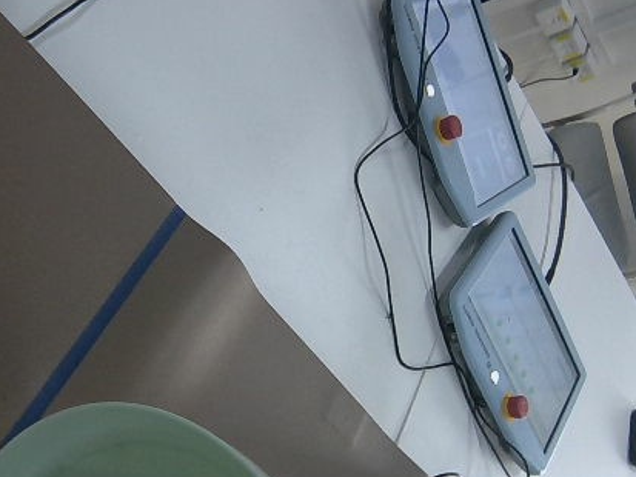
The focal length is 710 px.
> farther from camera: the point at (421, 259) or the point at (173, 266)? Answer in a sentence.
In this photo, of the point at (421, 259) and the point at (173, 266), the more distant one is the point at (421, 259).
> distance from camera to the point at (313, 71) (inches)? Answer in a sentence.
Judging by eye, the point at (313, 71) is 31.1 in from the camera.
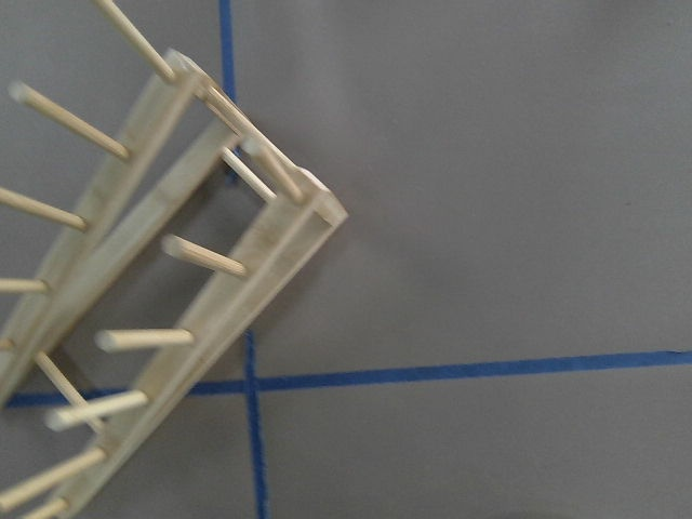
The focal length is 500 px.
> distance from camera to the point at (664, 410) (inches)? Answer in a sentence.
Judging by eye, the point at (664, 410) is 13.2 in from the camera.
